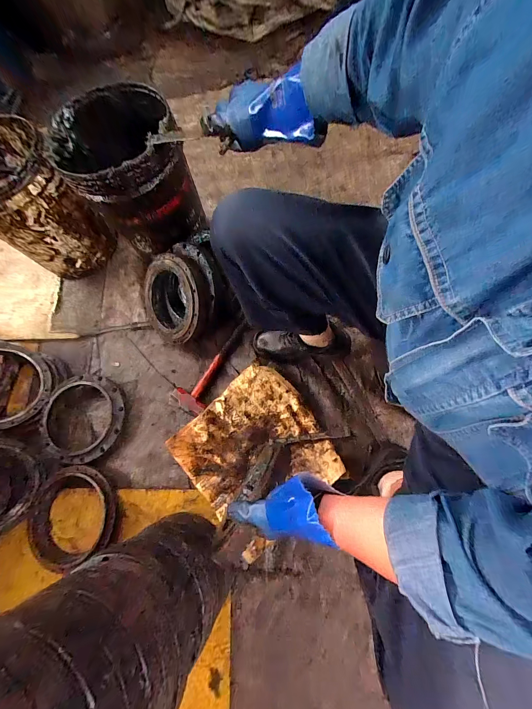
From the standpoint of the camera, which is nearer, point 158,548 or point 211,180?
point 158,548

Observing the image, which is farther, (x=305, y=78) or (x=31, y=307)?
(x=31, y=307)

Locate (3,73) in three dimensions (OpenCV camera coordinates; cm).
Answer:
(-118.1, -126.8, 123.8)

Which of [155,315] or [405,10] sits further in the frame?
[155,315]

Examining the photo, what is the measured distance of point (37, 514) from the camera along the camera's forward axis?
0.709 m

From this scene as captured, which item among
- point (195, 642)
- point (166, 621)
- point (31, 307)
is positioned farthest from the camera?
point (31, 307)

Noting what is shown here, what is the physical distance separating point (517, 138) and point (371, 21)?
0.881 feet

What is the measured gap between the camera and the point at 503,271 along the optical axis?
0.169 metres

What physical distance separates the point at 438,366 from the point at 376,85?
1.024 ft

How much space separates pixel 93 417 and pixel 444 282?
89.4 cm

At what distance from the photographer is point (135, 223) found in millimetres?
687

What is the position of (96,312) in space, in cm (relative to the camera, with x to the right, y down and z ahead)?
(-54.3, -13.4, 87.9)

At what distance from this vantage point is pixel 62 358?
0.871 meters

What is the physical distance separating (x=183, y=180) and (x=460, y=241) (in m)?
0.687

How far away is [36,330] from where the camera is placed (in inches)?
34.11

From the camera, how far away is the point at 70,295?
2.968 feet

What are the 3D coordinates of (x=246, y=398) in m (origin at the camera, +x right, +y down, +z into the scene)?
(-0.050, 0.115, 0.714)

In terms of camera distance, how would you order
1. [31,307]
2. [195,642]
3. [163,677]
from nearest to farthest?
1. [163,677]
2. [195,642]
3. [31,307]

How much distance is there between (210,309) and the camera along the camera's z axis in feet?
2.400

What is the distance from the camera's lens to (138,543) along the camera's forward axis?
1.687ft

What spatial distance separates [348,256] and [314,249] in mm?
56

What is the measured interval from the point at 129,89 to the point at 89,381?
716mm

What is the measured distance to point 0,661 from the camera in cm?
25.0
